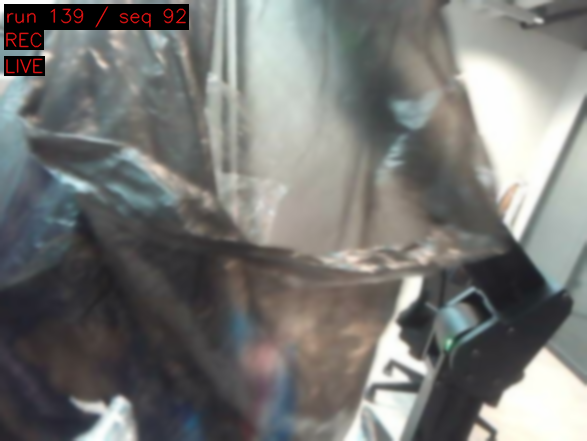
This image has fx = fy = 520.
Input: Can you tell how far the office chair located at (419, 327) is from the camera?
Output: 2.67 m
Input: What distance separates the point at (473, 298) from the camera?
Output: 0.47 m
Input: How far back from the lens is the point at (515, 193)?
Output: 5.33 m
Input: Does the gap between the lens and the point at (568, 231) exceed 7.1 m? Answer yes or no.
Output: no
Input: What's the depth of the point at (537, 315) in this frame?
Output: 0.42 m
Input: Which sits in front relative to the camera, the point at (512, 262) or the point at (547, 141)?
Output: the point at (512, 262)
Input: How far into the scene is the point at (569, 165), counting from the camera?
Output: 5.05 m
